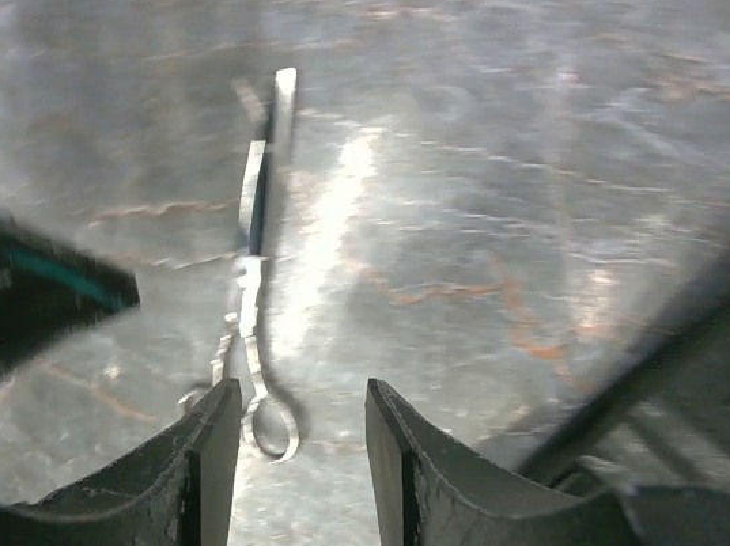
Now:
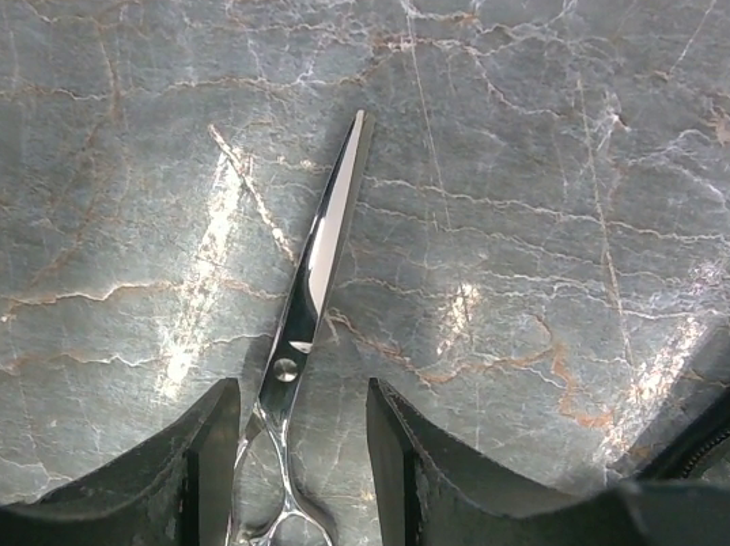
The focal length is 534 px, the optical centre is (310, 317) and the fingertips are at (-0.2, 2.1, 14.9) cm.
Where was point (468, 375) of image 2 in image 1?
[433, 299]
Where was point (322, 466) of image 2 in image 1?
[291, 360]
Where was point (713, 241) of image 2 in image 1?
[658, 193]
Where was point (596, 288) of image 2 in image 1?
[547, 231]
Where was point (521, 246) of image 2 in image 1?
[480, 189]
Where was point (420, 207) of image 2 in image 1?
[392, 151]
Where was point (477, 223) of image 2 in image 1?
[442, 167]
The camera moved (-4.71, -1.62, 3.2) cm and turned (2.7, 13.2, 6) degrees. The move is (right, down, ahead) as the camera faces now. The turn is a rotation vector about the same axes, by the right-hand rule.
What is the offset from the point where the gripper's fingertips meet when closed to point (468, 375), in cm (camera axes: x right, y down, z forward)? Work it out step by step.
In image 1: (433, 299)
Lens distortion: small
Corrected for the turn = (433, 299) rotated by (-2.7, -13.2, -6) degrees = (307, 318)
Shift in x = 307 - 468 = -161 px
Pixels from centre = 307 - 310 = -3 px
Depth = (focal length * move right - pixels from centre * move ahead) / shift = (534 * (-4.71) - (-3) * 3.2) / (-161) = (-2515.14 - (-9.6)) / (-161) = -2505.54 / (-161) = 15.6 cm
Right of the camera = (x - centre x) * depth / focal length = (468 - 310) * 15.6 / 534 = 4.6 cm
Down from the camera = (y - centre y) * depth / focal length = (375 - 317) * 15.6 / 534 = 1.7 cm
Offset = (right, down, depth) - fingertips = (4.6, 1.7, 15.6) - (-0.2, 2.1, 14.9) = (4.8, -0.4, 0.7) cm
Is that point where the fingertips would close? maybe
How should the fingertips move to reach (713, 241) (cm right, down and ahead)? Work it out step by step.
In image 1: (658, 193)
Lens distortion: small
Corrected for the turn = (658, 193) rotated by (-2.7, -13.2, -6) degrees = (490, 206)
Shift in x = 490 - 713 = -223 px
Pixels from centre = 490 - 310 = 180 px
Depth = (focal length * move right - pixels from centre * move ahead) / shift = (534 * (-4.71) - 180 * 3.2) / (-223) = (-2515.14 - 576) / (-223) = -3091.14 / (-223) = 13.9 cm
Right of the camera = (x - centre x) * depth / focal length = (713 - 310) * 13.9 / 534 = 10.5 cm
Down from the camera = (y - centre y) * depth / focal length = (241 - 317) * 13.9 / 534 = -2.0 cm
Offset = (right, down, depth) - fingertips = (10.5, -2.0, 13.9) - (-0.2, 2.1, 14.9) = (10.7, -4.1, -1.0) cm
Is that point where the fingertips would close? no
